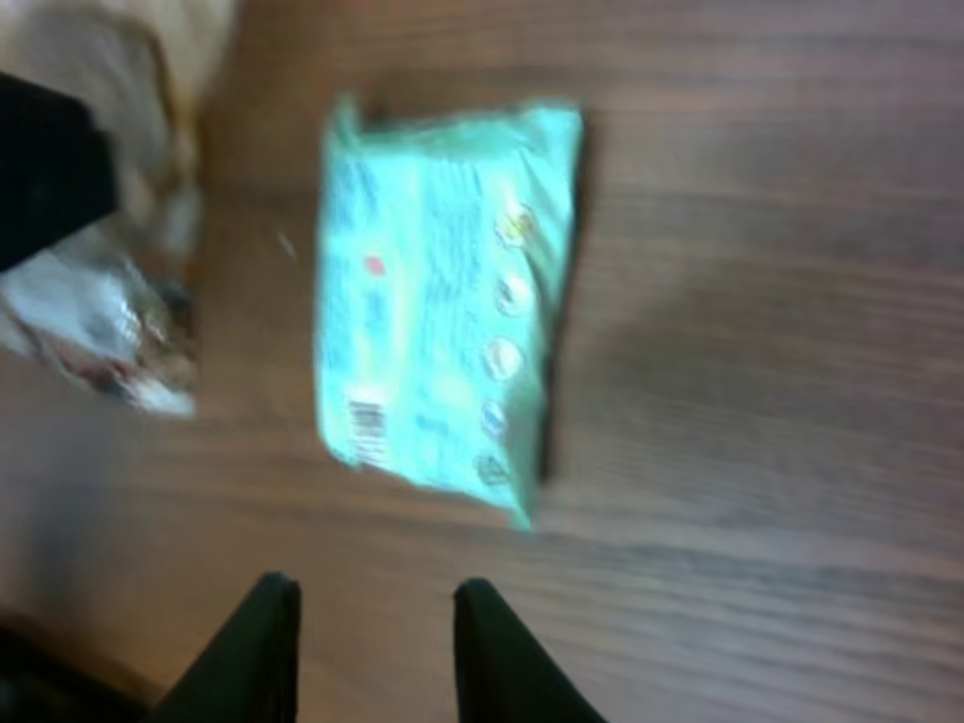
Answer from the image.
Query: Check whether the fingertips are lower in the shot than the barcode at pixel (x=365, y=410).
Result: yes
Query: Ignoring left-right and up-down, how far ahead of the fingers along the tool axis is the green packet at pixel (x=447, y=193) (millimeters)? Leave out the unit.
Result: 110
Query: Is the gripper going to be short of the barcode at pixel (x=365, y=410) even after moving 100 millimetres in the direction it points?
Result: yes
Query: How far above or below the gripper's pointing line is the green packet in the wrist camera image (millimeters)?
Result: up by 39
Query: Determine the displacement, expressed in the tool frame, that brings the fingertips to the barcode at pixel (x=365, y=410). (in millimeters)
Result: left by 10, down by 34, forward by 122
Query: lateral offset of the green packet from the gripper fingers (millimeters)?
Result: right by 14
